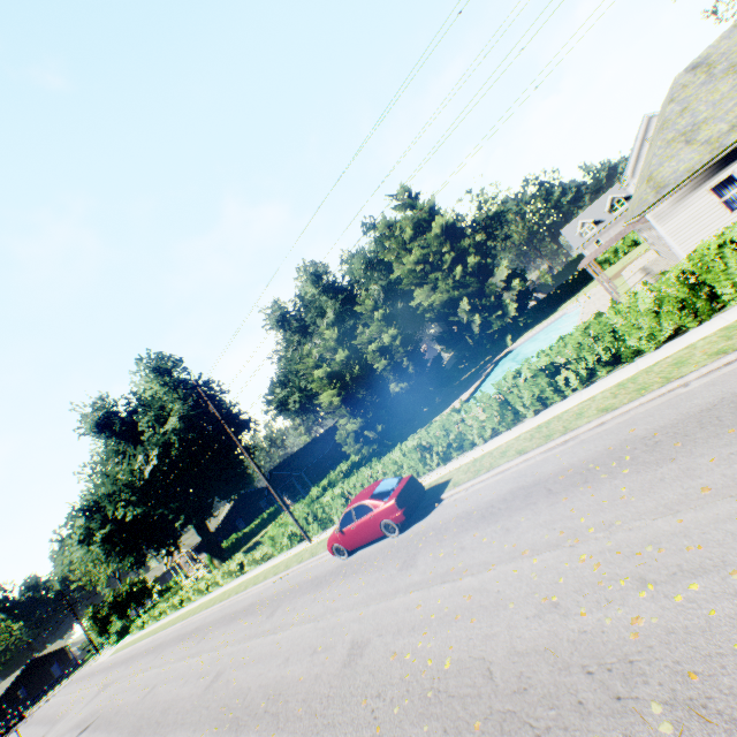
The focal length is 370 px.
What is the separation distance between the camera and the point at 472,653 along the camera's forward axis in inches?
221

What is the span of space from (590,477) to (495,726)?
492cm

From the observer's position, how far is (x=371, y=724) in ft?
18.9

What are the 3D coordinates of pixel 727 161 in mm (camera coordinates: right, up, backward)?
(15172, 8743, -15586)

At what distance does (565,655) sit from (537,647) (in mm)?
460

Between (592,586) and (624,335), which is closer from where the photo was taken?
(592,586)

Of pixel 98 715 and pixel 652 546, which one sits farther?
pixel 98 715

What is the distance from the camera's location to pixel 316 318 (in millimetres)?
51906

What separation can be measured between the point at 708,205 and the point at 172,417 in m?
39.8

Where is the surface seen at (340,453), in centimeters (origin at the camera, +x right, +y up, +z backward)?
(-328, -983, -4281)

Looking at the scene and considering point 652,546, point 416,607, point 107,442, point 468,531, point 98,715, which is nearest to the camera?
point 652,546

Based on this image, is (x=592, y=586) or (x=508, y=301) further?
(x=508, y=301)

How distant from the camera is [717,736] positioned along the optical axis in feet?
9.95

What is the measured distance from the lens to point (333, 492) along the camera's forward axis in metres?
21.5

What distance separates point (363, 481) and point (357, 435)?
573 inches

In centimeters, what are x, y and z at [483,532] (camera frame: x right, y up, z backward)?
(270, -387, -870)

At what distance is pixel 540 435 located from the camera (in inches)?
445

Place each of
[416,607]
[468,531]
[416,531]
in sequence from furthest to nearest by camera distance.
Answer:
[416,531] > [468,531] > [416,607]

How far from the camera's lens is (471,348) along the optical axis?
4638 centimetres

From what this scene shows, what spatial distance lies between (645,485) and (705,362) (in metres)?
4.15

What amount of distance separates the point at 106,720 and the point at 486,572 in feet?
73.6

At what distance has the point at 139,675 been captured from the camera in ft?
72.1

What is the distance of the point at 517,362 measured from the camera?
133 feet
